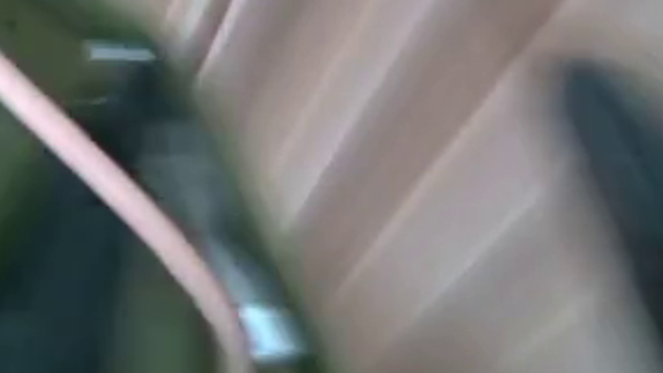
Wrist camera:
- the surface at <402, 22> distance to camera: 62.2 cm
- farthest of the surface at <457, 174> and the surface at <337, 256>: the surface at <337, 256>
- the surface at <402, 332> depth: 83.5 cm
- the surface at <536, 228> depth estimate: 67.1 cm
